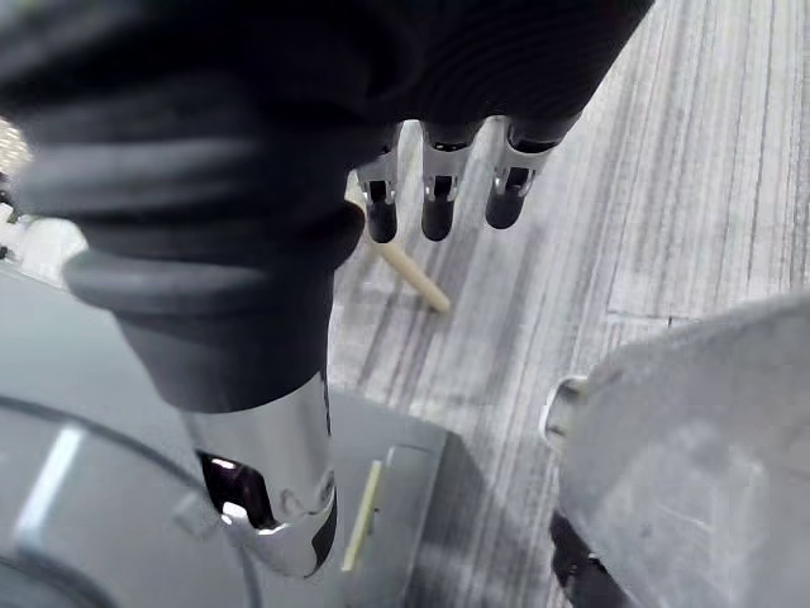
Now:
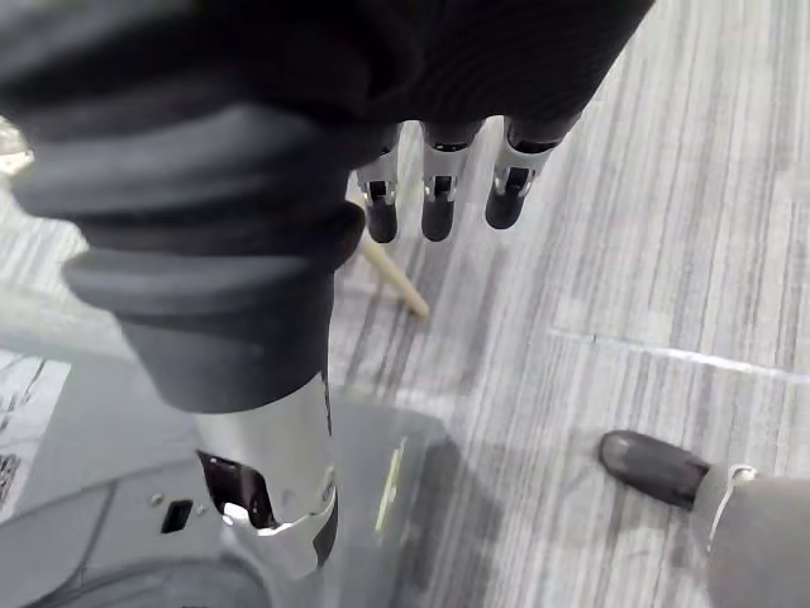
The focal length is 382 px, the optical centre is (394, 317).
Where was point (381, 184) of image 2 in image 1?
on the gripper
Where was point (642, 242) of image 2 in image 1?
[729, 192]
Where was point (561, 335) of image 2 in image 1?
[621, 320]
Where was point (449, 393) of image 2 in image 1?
[473, 402]
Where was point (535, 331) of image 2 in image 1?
[584, 318]
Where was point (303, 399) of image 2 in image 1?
on the gripper
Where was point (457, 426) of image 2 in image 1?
[482, 441]
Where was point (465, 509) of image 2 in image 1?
[489, 561]
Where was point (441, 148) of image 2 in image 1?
on the gripper
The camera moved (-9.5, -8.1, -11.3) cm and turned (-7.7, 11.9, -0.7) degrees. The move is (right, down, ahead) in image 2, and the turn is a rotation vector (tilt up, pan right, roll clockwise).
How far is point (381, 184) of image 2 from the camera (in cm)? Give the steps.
Same point in image 1: it moves with the camera, so can't triangulate
Depth ~ 15.0 cm
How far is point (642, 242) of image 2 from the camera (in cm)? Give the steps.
Same point in image 1: (729, 192)
Lens distortion: small
Corrected for the turn = (729, 192) rotated by (7.7, -11.9, 0.7) degrees = (622, 158)
Disparity in y = 158 - 242 = -84 px
Pixels from centre = 158 - 317 = -159 px
Depth = (focal length * move down - pixels from centre * move ahead) / disparity = (382 * (-8.1) - (-159) * (-11.3)) / (-84) = (-3094.2 - 1796.7) / (-84) = -4890.9 / (-84) = 58.2 cm
